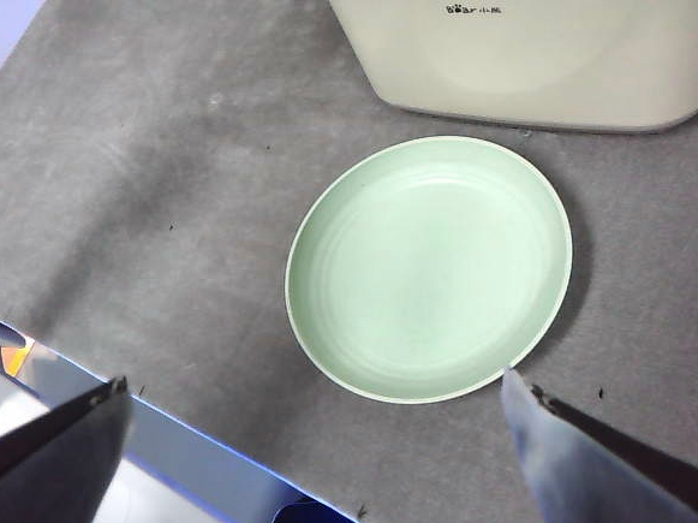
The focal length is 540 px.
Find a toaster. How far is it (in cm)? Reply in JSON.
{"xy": [530, 60], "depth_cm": 32.3}
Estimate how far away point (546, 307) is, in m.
0.330
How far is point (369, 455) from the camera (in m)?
0.358
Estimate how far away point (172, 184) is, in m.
0.538
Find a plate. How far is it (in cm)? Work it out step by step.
Pixel: (428, 267)
Opposite edges: (286, 269), (571, 269)
Size in pixels = 571 − 286 = 285 px
True size ≈ 19.5 cm
Depth = focal length × true size / size in pixels = 540 × 19.5 / 285 = 36.9 cm
